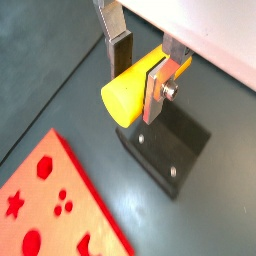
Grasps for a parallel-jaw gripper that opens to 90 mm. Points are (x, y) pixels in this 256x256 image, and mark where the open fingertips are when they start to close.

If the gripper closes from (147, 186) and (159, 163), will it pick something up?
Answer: Yes

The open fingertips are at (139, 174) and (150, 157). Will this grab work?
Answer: Yes

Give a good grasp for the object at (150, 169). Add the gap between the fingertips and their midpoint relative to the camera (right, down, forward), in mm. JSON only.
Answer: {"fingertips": [[140, 175], [151, 158]], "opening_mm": 30, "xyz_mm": [36, 50, 275]}

